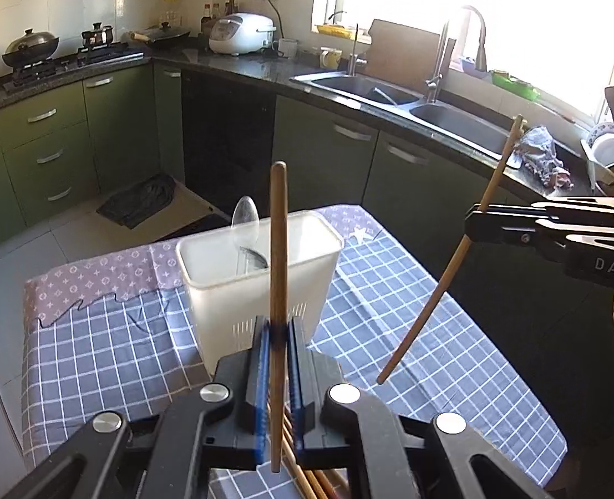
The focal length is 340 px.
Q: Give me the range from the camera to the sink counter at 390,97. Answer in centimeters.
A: 115.3 cm.
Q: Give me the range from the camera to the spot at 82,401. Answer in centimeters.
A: 29.3 cm.
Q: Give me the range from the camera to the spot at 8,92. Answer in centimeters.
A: 97.6 cm.
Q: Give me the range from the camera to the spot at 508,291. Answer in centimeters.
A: 85.4 cm.
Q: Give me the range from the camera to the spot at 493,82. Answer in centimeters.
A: 108.7 cm.
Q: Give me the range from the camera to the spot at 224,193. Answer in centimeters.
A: 157.3 cm.
